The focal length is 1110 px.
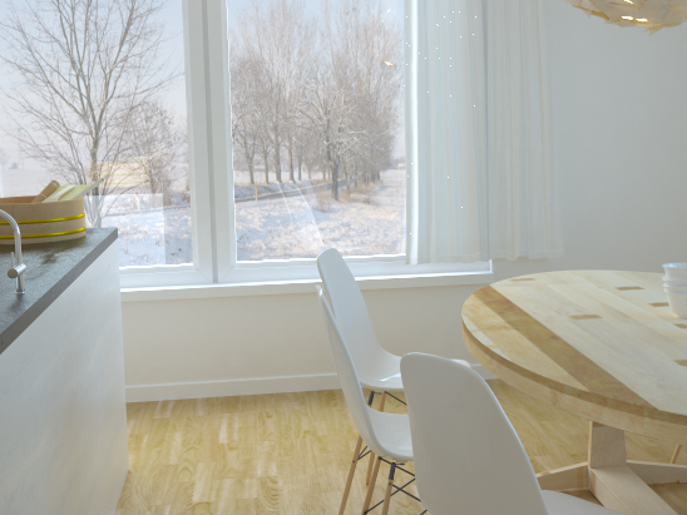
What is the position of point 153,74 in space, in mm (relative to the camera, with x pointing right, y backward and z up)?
(-906, -5357, 878)

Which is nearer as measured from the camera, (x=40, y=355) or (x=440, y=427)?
(x=440, y=427)

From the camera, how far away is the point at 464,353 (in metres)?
5.58

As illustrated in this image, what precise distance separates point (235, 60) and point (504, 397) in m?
2.07

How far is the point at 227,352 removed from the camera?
5.47 metres

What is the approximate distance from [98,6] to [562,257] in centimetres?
257

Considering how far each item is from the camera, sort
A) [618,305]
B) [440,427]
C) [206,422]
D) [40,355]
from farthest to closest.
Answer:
1. [206,422]
2. [618,305]
3. [40,355]
4. [440,427]

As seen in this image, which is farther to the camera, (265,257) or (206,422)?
(265,257)

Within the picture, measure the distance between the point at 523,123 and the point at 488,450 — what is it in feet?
11.3

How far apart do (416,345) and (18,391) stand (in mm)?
3261

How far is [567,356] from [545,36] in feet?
9.23

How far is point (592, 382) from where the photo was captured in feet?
8.54

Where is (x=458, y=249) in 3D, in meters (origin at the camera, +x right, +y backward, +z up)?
(0.56, -5.37, 0.04)

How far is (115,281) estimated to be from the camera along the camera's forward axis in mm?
4232

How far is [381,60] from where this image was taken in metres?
5.44

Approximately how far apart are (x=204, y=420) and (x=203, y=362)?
0.44 meters

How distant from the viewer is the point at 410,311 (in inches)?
217

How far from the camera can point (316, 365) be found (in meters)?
5.52

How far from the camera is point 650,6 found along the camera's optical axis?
9.70 ft

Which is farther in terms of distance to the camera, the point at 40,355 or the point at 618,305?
the point at 618,305

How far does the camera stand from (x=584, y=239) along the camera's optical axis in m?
5.55

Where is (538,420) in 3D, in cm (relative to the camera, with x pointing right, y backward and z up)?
(85, -485, -71)

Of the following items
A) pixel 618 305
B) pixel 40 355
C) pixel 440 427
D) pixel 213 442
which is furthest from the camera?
pixel 213 442
